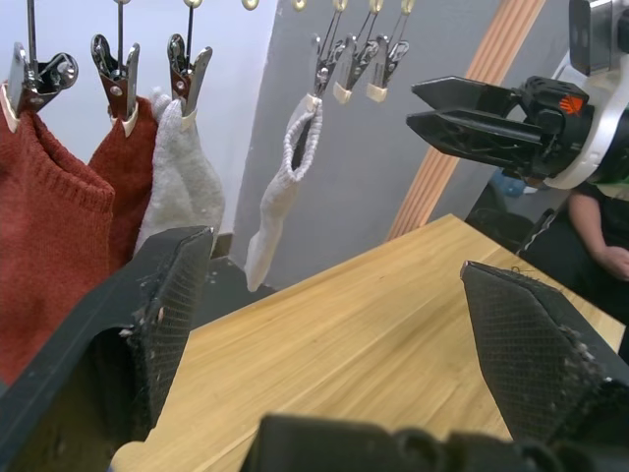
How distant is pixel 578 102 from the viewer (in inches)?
8.48

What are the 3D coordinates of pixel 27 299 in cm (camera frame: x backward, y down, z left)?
(-23.0, 3.4, 16.6)

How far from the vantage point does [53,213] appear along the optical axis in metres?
0.20

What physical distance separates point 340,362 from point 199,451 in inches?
5.40

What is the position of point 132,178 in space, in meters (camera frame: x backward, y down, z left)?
(-0.242, -0.038, 0.110)

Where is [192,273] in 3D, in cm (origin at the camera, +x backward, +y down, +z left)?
(-8.6, 0.7, 2.6)

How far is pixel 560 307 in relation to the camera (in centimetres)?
7.5

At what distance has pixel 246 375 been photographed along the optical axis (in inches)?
12.34

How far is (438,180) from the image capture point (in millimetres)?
581

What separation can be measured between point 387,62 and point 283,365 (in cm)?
24.3

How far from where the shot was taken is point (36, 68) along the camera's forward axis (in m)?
0.18

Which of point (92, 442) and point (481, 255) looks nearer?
point (92, 442)

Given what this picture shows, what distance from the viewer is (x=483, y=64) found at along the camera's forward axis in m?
0.53

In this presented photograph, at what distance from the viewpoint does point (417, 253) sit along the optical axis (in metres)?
0.53

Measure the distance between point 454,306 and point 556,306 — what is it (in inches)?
15.81

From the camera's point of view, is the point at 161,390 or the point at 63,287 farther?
the point at 63,287

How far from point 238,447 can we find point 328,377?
0.10m

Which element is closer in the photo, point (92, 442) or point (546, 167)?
point (92, 442)

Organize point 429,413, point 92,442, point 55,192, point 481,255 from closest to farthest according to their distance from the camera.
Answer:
point 92,442 < point 55,192 < point 429,413 < point 481,255

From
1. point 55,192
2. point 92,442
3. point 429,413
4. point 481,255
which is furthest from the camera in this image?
point 481,255

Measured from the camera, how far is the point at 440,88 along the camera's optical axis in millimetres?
269

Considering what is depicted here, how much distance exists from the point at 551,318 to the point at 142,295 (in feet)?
0.24

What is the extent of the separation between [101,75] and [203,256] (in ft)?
0.50
